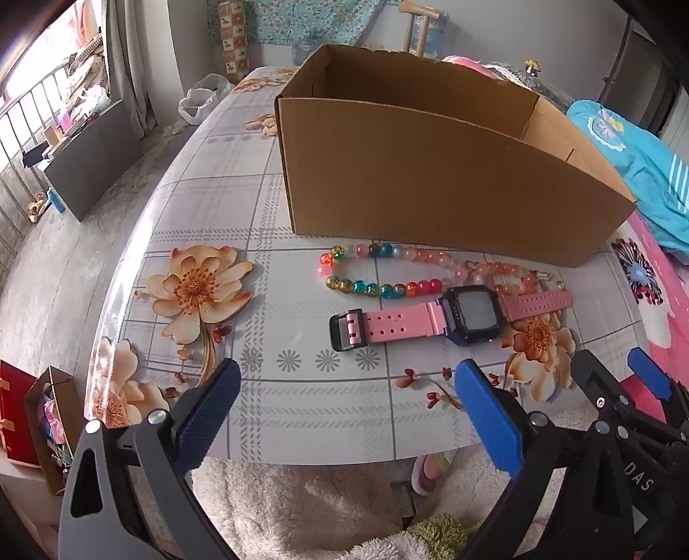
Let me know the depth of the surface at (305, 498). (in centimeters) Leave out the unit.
14.2
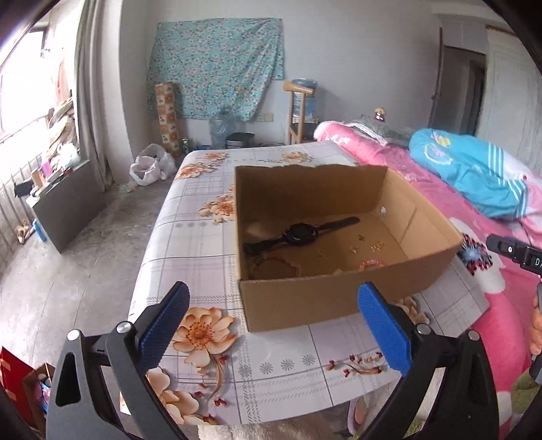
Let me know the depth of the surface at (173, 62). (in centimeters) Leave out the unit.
137.0
